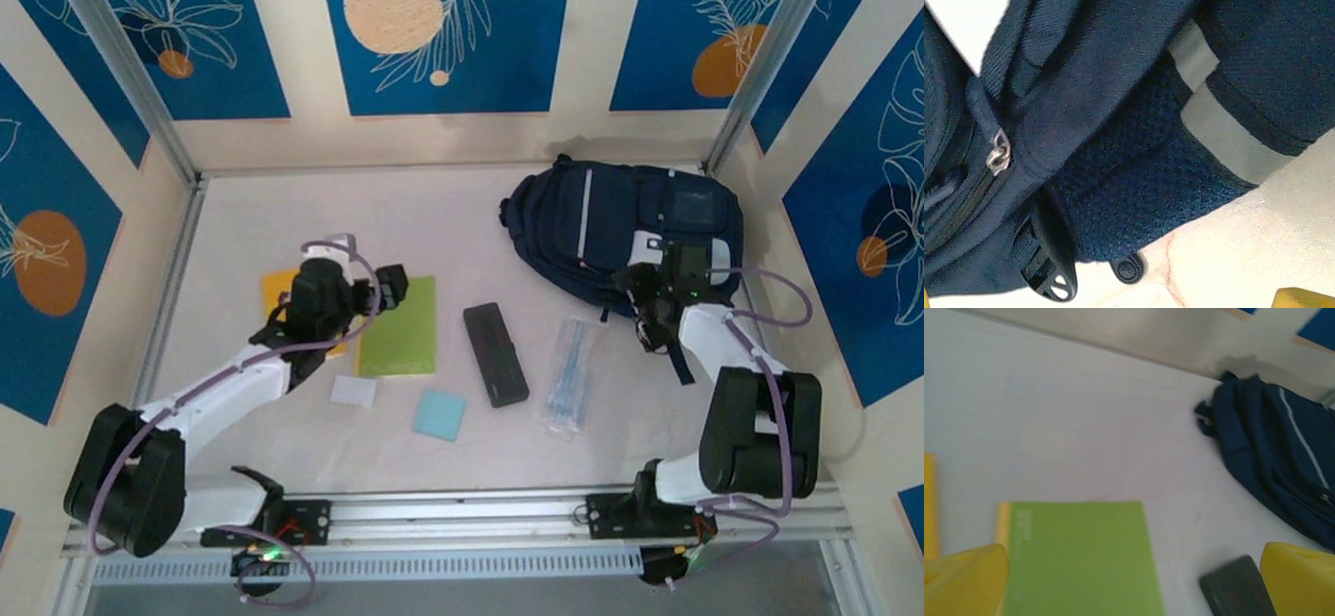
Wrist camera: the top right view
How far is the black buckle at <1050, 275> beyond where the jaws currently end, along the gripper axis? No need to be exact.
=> ~4 cm
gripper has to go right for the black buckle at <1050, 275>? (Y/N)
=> N
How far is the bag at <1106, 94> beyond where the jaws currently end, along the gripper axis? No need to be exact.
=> ~4 cm
